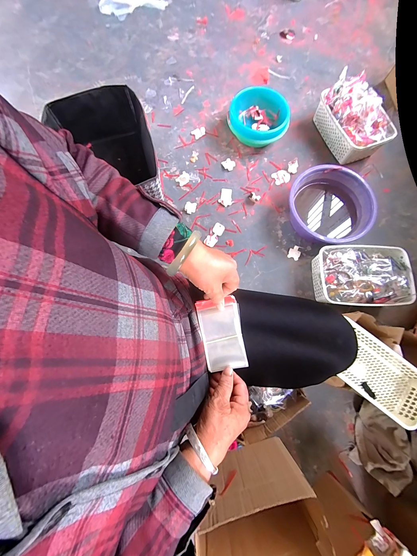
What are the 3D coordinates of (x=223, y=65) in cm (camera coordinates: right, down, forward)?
(7.2, -99.1, 103.8)

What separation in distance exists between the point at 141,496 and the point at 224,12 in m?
1.784

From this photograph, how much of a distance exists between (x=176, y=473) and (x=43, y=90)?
1.490m

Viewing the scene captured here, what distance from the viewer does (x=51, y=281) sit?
5.18 inches

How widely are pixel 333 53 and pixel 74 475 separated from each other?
1.668 m

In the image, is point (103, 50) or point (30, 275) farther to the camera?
point (103, 50)

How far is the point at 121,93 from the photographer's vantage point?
2.538ft

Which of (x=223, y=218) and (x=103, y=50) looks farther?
(x=103, y=50)

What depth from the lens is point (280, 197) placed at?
0.884 m

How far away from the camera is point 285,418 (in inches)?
21.62

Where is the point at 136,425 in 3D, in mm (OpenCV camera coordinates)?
(-56, 116, 174)

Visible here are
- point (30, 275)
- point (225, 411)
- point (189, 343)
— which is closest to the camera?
point (30, 275)

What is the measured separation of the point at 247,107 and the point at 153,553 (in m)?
1.215

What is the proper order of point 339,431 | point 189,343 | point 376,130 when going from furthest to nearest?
point 376,130 → point 339,431 → point 189,343

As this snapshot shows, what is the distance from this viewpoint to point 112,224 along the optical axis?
0.933 feet

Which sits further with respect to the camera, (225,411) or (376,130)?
(376,130)

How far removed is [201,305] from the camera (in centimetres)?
36.7

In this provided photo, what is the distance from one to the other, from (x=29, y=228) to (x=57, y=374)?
0.279 feet

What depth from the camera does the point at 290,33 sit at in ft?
3.576

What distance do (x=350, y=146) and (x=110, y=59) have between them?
3.760 feet

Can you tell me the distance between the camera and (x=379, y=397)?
54.7 centimetres

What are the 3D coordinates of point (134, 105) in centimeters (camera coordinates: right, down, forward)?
(-26.5, -61.4, 79.2)

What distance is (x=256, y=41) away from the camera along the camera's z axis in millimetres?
1072
